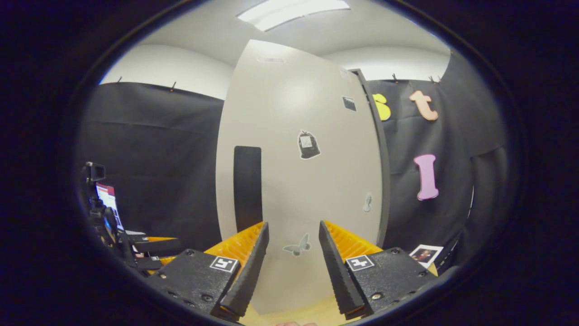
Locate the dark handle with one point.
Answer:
(247, 187)

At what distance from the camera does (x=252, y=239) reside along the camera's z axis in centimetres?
10.2

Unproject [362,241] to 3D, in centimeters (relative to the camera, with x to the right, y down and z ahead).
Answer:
(5.3, 6.3, 8.4)

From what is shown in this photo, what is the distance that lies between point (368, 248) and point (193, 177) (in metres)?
0.568

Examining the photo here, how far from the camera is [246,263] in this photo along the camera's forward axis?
0.068m

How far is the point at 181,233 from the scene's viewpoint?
36.8 cm

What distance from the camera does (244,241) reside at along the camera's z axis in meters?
0.095

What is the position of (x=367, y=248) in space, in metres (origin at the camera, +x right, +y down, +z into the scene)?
(0.053, 0.063, 0.074)

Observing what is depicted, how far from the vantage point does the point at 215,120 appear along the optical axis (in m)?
0.533

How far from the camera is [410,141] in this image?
1.011 feet

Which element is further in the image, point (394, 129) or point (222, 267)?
point (394, 129)

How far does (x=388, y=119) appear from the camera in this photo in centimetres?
35.2

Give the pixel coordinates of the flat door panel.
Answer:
(298, 181)

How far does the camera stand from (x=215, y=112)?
0.515 metres

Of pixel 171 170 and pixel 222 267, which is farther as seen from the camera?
pixel 171 170

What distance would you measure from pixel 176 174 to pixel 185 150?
107 mm

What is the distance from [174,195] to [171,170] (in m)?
0.105

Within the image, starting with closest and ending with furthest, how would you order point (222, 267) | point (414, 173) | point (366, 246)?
1. point (222, 267)
2. point (366, 246)
3. point (414, 173)

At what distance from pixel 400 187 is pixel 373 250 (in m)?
0.348
